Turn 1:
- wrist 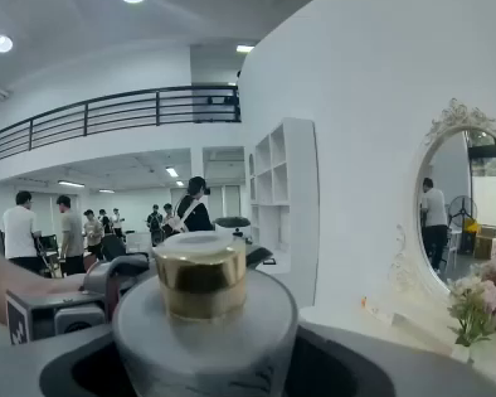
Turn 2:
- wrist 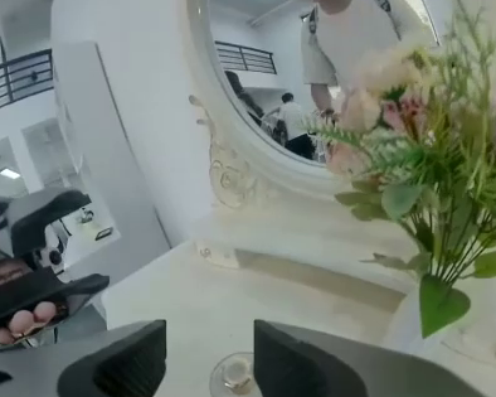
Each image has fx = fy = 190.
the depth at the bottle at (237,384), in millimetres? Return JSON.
{"estimate_mm": 169}
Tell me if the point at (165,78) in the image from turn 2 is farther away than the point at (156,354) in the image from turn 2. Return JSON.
{"estimate": true}
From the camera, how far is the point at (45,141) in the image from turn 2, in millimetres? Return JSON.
{"estimate_mm": 2178}
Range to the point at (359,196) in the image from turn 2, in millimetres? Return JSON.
{"estimate_mm": 150}
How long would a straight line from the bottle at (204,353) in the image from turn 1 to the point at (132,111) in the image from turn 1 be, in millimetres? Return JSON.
{"estimate_mm": 4130}
